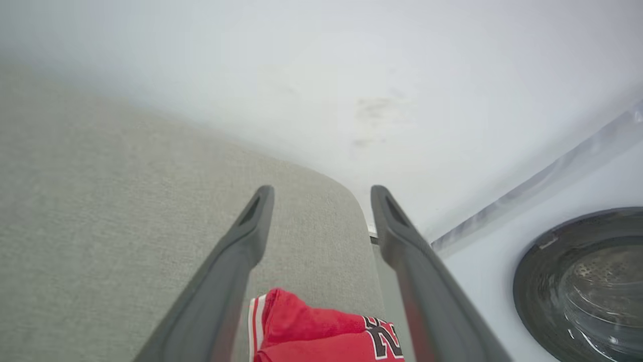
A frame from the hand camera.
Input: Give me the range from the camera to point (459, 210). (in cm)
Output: 83 centimeters
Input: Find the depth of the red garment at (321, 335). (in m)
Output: 0.24 meters
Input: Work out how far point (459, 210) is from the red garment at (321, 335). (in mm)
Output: 753 millimeters
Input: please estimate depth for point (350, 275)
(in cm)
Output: 35 centimeters
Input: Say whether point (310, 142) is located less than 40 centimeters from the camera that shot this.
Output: no
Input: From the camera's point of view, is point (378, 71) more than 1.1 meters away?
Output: no
